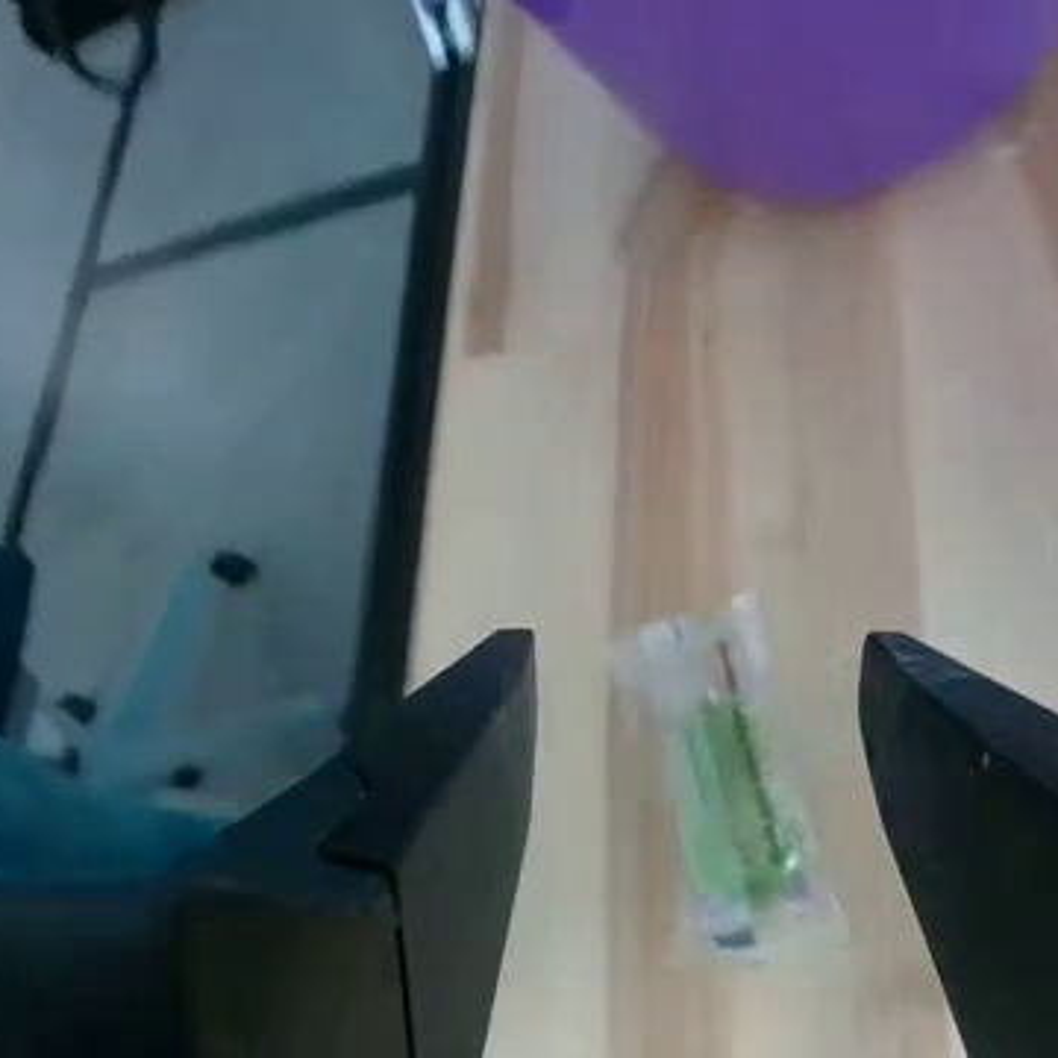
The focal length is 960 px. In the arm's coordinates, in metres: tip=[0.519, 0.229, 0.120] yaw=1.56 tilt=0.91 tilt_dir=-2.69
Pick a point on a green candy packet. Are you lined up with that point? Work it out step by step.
Green candy packet: at (727, 797)
Where the gripper would land if it went straight down: (949, 809)
Offset right in the image ≈ -0.048 m
Offset up in the image ≈ 0.005 m
Image right, in the arm's axes = (cos(yaw), sin(yaw)) = (cos(1.56), sin(1.56)) = (0.011, 1.000)
Image up, in the arm's axes = (-sin(yaw), cos(yaw)) = (-1.000, 0.011)
Move = offset right × image right + offset up × image up = -0.048 × (0.011, 1.000) + 0.005 × (-1.000, 0.011) = (-0.006, -0.048) m
New position = tip + move = (0.519, 0.229) + (-0.006, -0.048) = (0.513, 0.181) m
Length of the move = √((-0.006)² + (-0.048)²) = 0.048 m
Lined up (within 0.02 m)? 0.048 ≥ 0.02, so no
